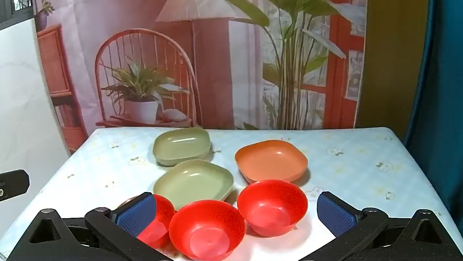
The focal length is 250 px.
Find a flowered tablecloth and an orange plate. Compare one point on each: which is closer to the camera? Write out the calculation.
Flowered tablecloth: pixel (364, 169), depth ≈ 51.5 cm
Orange plate: pixel (271, 160), depth ≈ 56.9 cm
Compare the depths: 51.5 < 56.9
Closer: flowered tablecloth
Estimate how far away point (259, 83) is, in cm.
72.2
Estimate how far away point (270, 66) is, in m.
0.690
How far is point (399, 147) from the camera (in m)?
0.577
